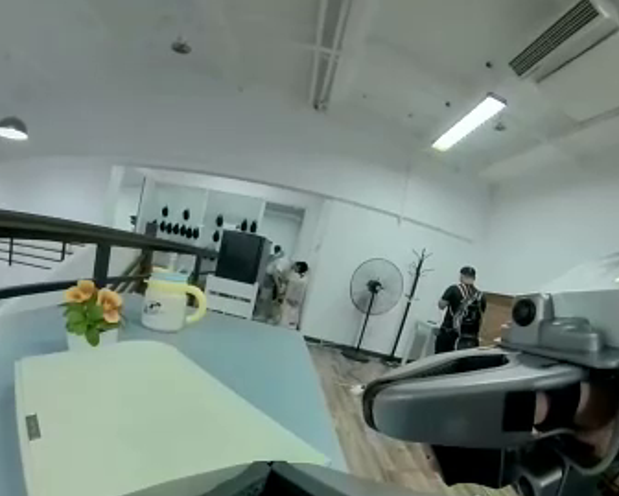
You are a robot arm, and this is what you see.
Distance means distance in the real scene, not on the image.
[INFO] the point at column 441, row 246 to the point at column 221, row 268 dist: 332.5 cm
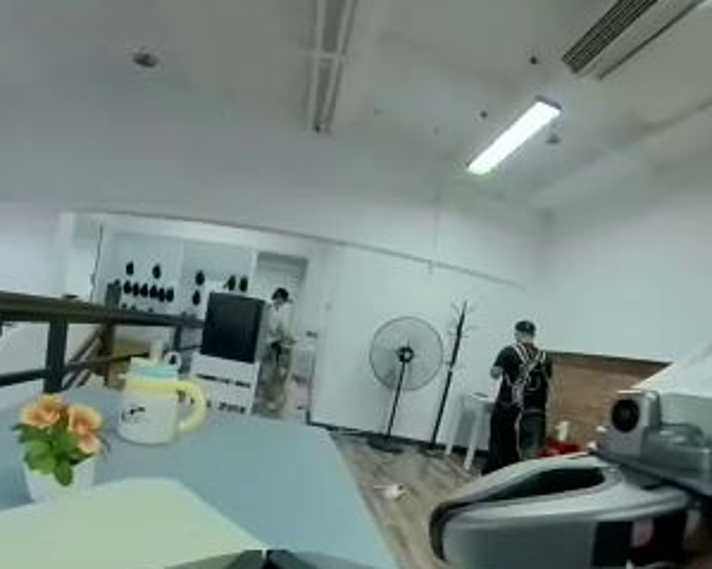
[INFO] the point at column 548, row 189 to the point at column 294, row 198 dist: 298.1 cm
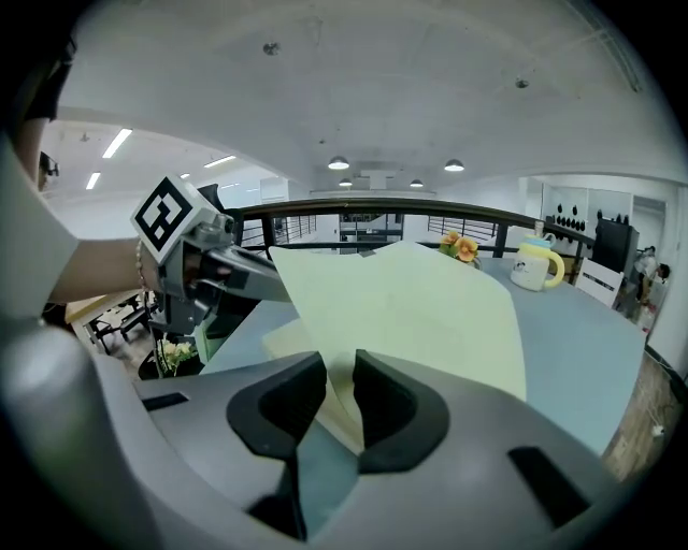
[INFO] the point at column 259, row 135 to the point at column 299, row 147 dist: 160.5 cm
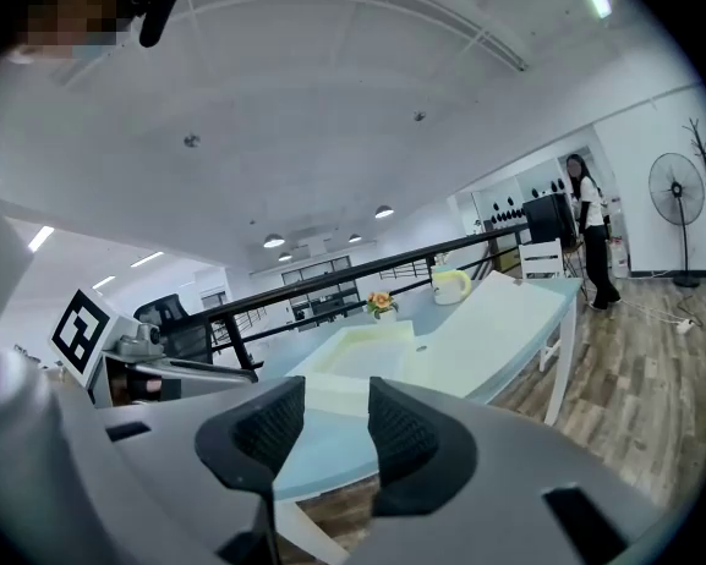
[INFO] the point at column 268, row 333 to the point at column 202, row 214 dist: 368.0 cm
